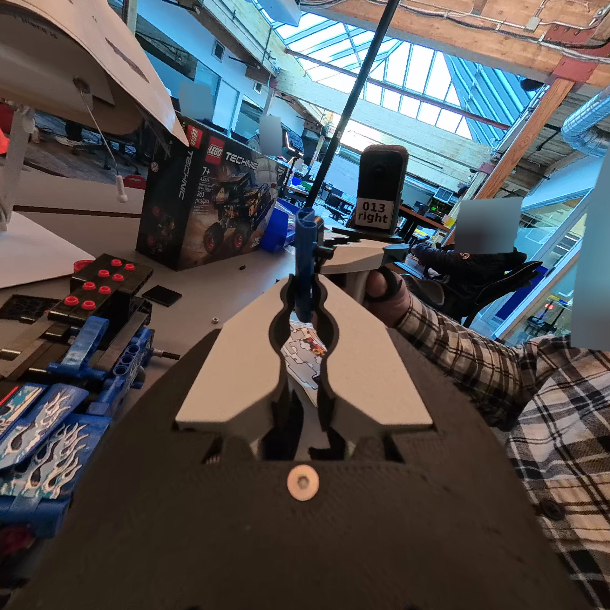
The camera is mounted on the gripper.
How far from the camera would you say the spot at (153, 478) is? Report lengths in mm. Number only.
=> 53
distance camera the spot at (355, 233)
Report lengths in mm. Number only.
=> 249
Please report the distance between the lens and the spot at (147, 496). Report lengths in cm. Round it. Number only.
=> 5
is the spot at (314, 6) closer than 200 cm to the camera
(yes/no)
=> No
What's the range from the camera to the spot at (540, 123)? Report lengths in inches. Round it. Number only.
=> 116
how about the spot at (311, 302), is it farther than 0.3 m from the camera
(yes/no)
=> No
